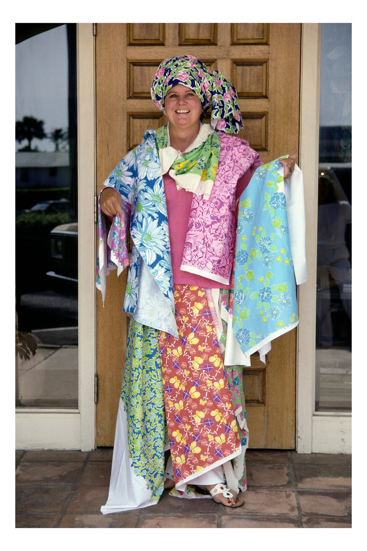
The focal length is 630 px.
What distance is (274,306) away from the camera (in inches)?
101

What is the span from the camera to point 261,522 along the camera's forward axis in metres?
2.57

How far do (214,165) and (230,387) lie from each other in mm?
967

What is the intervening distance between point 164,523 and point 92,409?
905mm

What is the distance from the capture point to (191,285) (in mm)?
2729

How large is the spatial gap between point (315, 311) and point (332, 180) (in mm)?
681

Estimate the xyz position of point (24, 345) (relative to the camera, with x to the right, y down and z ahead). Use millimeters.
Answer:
(-875, 384, 3486)

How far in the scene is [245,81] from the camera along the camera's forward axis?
124 inches

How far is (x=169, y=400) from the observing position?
2.74 meters

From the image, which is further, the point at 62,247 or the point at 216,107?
the point at 62,247

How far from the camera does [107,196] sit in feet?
8.87

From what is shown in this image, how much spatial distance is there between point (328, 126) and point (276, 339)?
1.11m

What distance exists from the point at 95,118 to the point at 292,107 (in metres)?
0.99

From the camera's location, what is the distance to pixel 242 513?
2646mm

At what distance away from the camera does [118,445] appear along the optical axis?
2826mm

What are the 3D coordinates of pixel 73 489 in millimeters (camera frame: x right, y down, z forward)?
(-499, 976, 2889)

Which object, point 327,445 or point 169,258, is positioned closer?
point 169,258

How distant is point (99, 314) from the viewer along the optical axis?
3.29 metres

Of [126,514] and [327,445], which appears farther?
[327,445]

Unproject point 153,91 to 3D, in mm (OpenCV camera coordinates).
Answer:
(-130, -804, 2768)

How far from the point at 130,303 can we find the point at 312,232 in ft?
3.47
